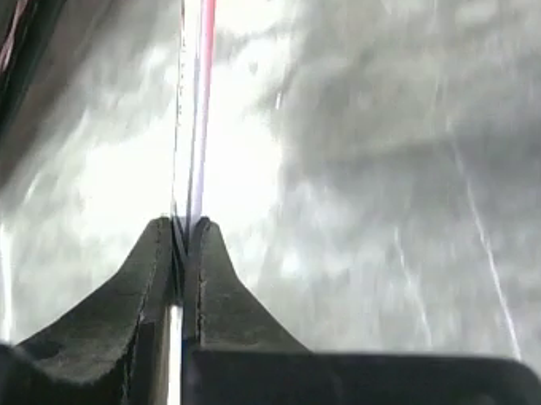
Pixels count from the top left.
Is the spot at (291, 248) further back in the scene than the spot at (233, 378)? Write 1 for yes and 0 for no.
=> 1
Give me the depth of the spot at (521, 2).
=> Around 0.15 meters.
The spot at (328, 110) closer than the spot at (15, 231)? Write 1 for yes and 0 for no.
=> 1
Range to the spot at (476, 399)?
=> Approximately 0.03 meters.
From this vantage point, how far off is the spot at (319, 289)?
=> Looks like 0.20 meters.
How far is the spot at (476, 399) from the spot at (291, 248)?
=> I'd say 0.16 meters.
